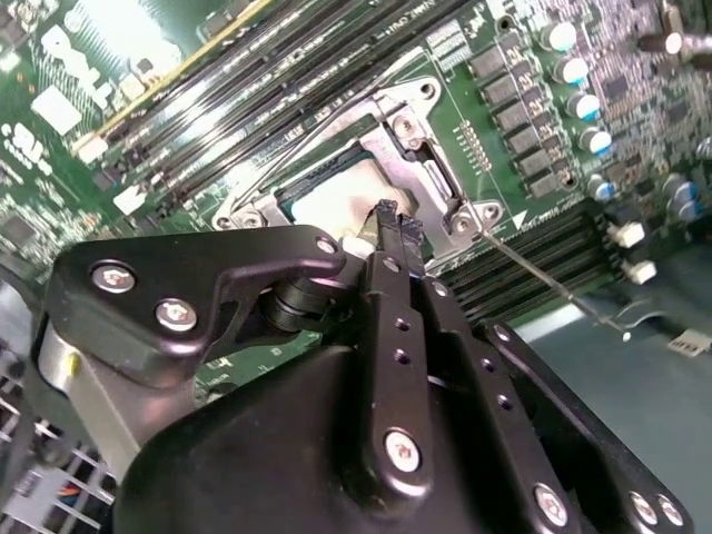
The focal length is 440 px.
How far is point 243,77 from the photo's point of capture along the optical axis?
150mm

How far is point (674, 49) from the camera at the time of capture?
0.14 meters

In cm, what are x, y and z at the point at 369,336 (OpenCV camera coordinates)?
(0.3, 1.4, 8.4)

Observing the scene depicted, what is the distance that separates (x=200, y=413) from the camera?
0.06m

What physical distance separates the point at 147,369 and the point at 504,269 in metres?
0.16

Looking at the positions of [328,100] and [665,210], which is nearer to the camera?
[328,100]

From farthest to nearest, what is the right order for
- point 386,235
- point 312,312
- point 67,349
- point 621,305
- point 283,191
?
point 621,305, point 283,191, point 386,235, point 312,312, point 67,349

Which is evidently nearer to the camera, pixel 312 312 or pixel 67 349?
pixel 67 349

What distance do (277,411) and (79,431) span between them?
40 millimetres

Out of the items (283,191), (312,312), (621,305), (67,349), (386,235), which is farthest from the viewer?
(621,305)

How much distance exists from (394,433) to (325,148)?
0.12m

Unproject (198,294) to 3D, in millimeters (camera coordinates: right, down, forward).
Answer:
(-27, 5, 77)

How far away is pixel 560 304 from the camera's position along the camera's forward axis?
20.4 centimetres

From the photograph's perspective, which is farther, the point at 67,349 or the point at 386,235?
the point at 386,235

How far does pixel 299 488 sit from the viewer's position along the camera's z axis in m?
0.06

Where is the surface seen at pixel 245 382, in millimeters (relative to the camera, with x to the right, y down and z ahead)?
(-56, 60, 227)

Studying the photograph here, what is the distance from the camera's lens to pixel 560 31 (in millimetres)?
140

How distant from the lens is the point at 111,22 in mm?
143

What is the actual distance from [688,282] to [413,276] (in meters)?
0.13

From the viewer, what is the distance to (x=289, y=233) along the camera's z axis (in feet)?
0.36

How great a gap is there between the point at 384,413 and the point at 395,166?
0.346 ft

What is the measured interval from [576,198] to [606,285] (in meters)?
0.05

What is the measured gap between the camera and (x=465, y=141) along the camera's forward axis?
166mm
